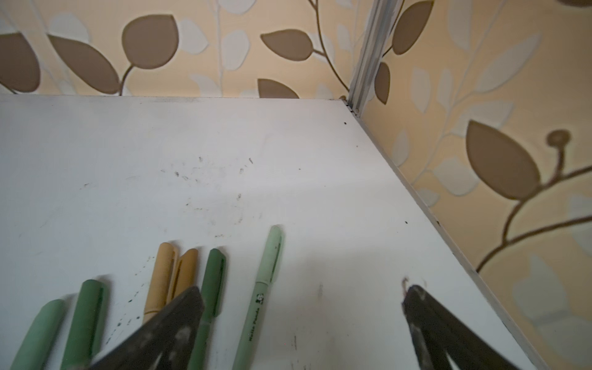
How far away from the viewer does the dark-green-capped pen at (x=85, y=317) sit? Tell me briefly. It's roughly 15.8cm from the lens.
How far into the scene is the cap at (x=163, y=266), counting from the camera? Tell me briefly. I'd say 18.6cm.
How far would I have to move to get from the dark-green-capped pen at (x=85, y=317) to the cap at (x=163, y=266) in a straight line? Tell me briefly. Straight line: 5.5cm.
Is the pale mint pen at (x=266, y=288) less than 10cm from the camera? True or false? false
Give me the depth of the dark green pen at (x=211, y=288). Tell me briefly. I'd say 17.8cm.
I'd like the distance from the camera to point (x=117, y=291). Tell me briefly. Estimated at 17.8cm.
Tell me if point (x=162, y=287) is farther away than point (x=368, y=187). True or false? false
